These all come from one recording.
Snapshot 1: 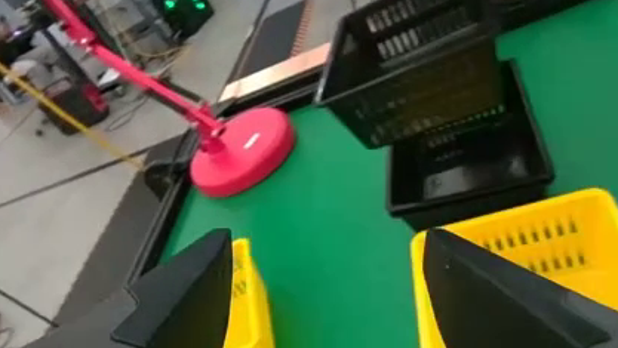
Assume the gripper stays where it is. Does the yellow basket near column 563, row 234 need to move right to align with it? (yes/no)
No
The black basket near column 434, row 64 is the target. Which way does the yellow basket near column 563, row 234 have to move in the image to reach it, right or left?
Left
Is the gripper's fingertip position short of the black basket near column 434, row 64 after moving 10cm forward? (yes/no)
Yes
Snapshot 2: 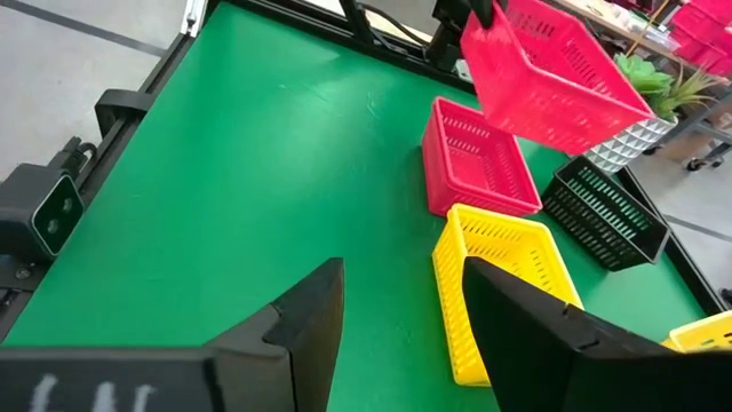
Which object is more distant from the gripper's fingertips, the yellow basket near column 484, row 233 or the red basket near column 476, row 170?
The red basket
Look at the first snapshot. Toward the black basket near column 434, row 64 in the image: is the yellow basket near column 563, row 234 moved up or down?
Up
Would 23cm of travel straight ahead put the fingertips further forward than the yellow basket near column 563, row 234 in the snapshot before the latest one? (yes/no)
Yes
